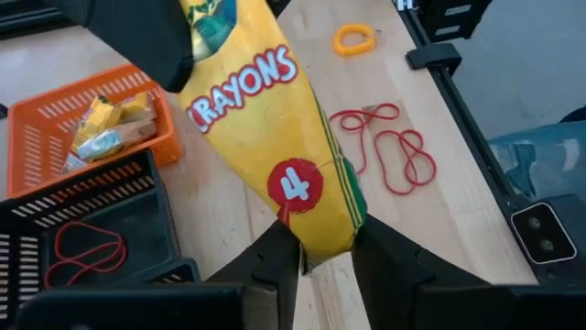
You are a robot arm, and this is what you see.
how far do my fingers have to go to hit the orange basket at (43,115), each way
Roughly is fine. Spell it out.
twenty-eight centimetres left / zero centimetres up / twenty-one centimetres forward
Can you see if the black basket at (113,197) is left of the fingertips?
yes
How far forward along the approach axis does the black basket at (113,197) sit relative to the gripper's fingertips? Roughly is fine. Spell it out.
seventeen centimetres
